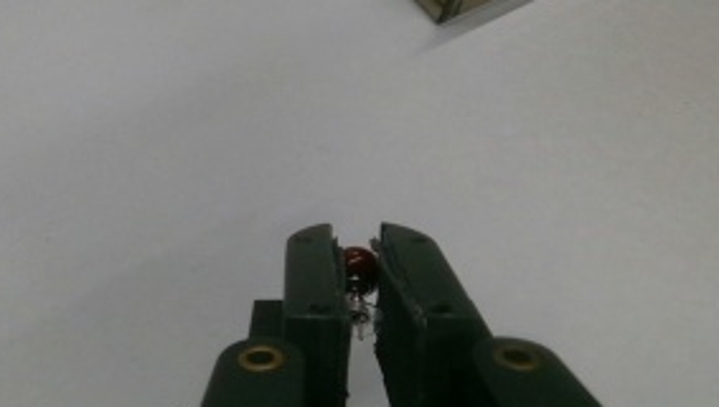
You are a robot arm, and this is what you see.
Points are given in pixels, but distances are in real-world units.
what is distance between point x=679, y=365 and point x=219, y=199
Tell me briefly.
The Euclidean distance from point x=679, y=365 to point x=219, y=199 measures 13.1 cm.
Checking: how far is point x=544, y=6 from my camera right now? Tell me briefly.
From the lens, point x=544, y=6 is about 21.5 cm away.
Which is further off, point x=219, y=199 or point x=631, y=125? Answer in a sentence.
Of point x=219, y=199 and point x=631, y=125, the more remote from the camera is point x=631, y=125.
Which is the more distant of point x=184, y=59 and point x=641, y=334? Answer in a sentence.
From the camera's viewpoint, the farther of point x=184, y=59 and point x=641, y=334 is point x=184, y=59.
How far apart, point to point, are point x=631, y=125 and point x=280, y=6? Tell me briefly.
As the crow flies, point x=631, y=125 to point x=280, y=6 is 12.4 cm.
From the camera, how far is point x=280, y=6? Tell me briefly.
Measured from the camera, point x=280, y=6 is 19.6 cm away.
